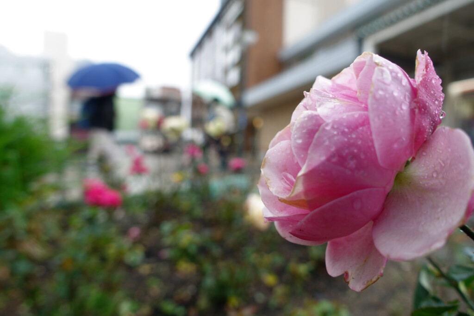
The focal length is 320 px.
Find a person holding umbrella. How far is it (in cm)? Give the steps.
Pixel: (101, 106)
Edge pixels: (100, 64), (114, 170)
Size in the image = sqrt((114 - 100)^2 + (170 - 64)^2) = 107 px
Physical size: about 157.7 cm
Depth = focal length * physical size / size in the image = 320 * 157.7 / 107 = 471.6 cm
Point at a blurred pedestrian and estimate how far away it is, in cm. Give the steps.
Pixel: (101, 130)
Edge pixels: (98, 96), (113, 170)
Size in the image = sqrt((113 - 98)^2 + (170 - 96)^2) = 76 px
Physical size: about 107.2 cm
Depth = focal length * physical size / size in the image = 320 * 107.2 / 76 = 451.4 cm
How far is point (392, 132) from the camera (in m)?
0.97
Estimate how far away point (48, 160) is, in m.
2.21
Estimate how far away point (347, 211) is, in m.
0.97
